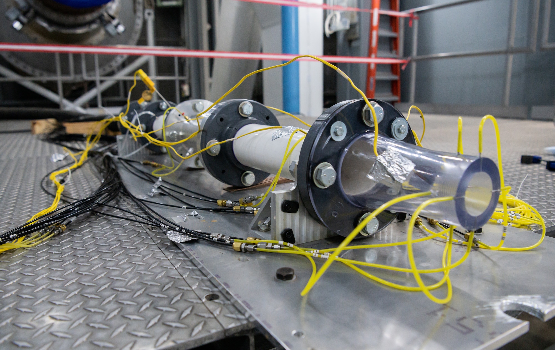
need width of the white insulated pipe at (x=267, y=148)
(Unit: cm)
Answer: around 7.3 cm
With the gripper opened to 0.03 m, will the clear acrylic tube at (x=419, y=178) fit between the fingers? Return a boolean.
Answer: false
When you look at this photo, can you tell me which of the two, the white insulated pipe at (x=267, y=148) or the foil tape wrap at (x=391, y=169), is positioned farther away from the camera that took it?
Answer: the white insulated pipe
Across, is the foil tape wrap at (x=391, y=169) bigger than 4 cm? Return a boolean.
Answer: true
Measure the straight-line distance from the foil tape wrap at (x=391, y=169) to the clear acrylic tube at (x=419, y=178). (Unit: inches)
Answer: around 1.5 in
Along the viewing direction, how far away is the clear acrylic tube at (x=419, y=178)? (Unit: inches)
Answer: around 22.5 in
